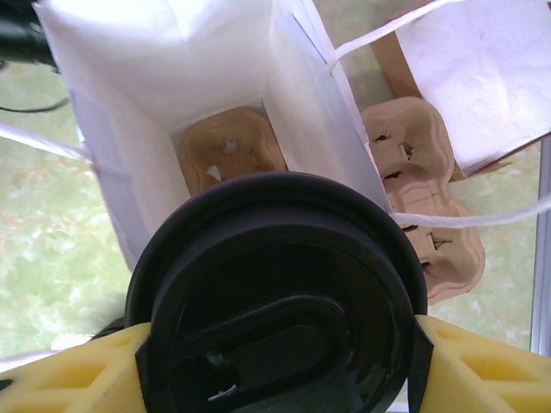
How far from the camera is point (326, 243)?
3.19 inches

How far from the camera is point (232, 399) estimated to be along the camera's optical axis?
90 mm

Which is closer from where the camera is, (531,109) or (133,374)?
(133,374)

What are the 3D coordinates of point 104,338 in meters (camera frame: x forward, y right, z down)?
(0.081, -0.042, 0.032)

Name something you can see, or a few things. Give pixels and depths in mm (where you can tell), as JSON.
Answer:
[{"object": "takeout coffee", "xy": [275, 258], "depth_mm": 85}, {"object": "round black plastic lid", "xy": [275, 301], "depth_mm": 86}, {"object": "open bag", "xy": [215, 60]}]

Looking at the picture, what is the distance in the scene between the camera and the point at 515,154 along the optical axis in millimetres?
435

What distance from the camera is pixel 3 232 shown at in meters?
0.392

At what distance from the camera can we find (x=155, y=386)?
79mm

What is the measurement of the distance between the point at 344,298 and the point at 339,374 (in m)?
0.022

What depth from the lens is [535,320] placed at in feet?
1.423

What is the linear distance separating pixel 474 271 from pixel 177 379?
1.151 feet

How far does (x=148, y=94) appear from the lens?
264mm

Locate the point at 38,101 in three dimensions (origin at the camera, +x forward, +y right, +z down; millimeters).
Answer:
(398, -287, -127)

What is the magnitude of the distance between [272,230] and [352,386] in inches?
2.08

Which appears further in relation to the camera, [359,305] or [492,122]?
[492,122]

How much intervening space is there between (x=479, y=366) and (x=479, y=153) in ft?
1.300

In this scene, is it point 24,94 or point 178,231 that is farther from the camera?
point 24,94

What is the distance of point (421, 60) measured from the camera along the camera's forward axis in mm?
395
